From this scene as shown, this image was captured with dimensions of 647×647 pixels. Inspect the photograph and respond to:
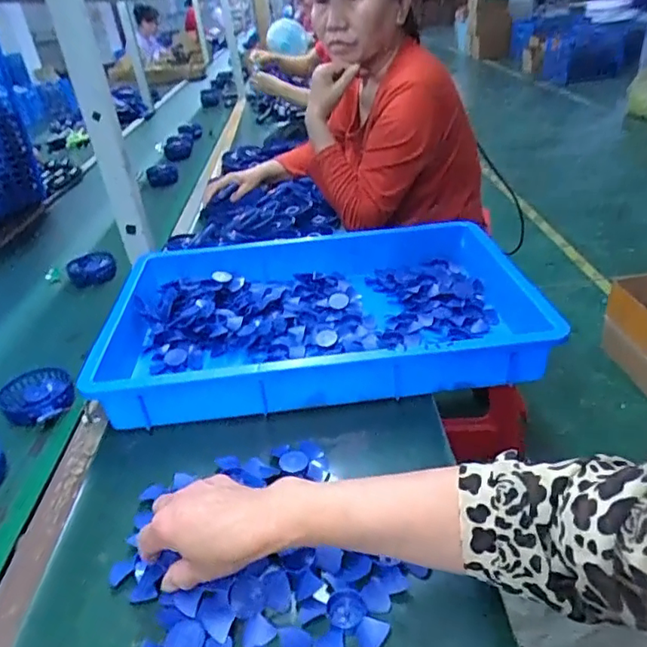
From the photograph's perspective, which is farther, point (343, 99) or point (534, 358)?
point (343, 99)

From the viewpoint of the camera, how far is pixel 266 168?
4.076 ft

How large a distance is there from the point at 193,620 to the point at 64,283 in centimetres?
78.8

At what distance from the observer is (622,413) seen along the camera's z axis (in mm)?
1511

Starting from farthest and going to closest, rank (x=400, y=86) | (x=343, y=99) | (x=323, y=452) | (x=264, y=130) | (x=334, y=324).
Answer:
(x=264, y=130)
(x=343, y=99)
(x=400, y=86)
(x=334, y=324)
(x=323, y=452)

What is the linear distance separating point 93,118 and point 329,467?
587mm

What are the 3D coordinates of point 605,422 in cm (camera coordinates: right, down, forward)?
(78.5, 27.5, 152.7)

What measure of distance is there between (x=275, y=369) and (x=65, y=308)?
1.933 feet

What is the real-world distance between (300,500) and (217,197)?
0.907 meters

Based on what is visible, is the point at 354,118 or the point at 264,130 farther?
the point at 264,130

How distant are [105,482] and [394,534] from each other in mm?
337

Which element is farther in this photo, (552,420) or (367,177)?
(552,420)

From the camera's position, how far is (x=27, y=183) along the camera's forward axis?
1325 millimetres

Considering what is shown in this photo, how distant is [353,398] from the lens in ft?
2.136

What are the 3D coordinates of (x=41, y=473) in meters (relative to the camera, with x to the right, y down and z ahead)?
(-0.318, 0.169, 0.618)

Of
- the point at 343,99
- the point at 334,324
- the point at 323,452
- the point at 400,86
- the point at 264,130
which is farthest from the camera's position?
the point at 264,130

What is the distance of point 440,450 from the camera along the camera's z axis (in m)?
0.620

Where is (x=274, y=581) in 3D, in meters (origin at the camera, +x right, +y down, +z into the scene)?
(-0.042, 0.218, 0.463)

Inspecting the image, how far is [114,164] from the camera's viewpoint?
811mm

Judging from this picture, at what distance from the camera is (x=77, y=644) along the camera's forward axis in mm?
438

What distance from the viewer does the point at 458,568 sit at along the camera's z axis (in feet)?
1.349

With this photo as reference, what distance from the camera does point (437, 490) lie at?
40.9 centimetres

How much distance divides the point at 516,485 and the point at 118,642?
13.12 inches
